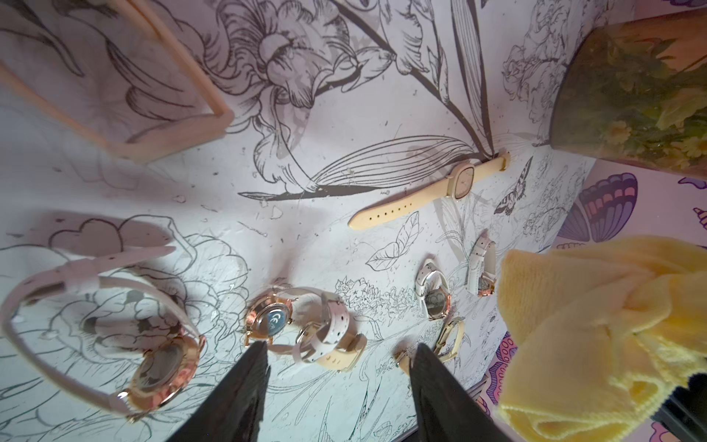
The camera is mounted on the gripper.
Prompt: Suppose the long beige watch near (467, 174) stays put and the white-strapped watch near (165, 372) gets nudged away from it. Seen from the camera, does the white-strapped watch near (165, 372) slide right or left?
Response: left

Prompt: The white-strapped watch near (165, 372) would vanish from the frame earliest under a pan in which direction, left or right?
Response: right

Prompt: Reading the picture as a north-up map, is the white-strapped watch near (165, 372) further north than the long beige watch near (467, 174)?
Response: no

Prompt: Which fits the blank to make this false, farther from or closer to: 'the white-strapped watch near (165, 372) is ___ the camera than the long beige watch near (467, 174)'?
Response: farther from

